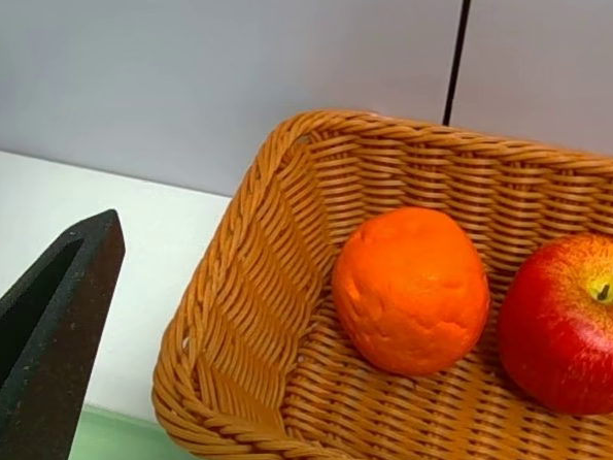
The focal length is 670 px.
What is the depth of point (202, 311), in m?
0.27
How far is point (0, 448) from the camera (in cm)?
7.7
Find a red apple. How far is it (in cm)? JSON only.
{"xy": [584, 355], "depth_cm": 27.7}
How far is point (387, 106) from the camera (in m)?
0.35
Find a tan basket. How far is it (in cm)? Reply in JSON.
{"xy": [438, 448], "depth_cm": 31.3}
